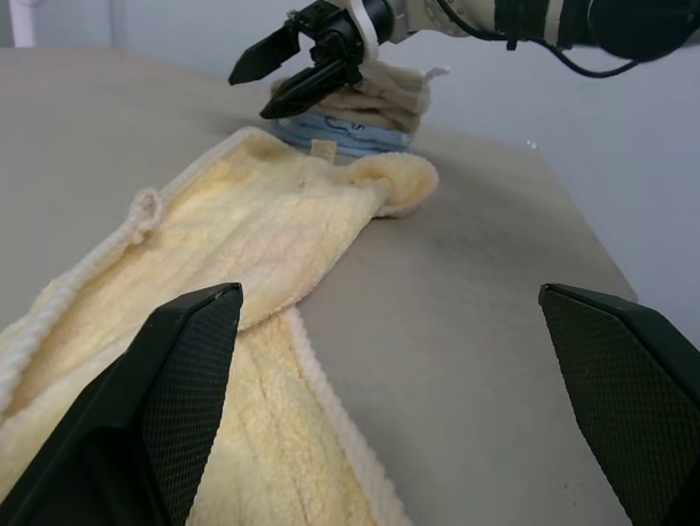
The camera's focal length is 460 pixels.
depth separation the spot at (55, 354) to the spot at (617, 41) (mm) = 116
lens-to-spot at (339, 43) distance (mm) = 354
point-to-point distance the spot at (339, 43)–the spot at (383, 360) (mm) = 264
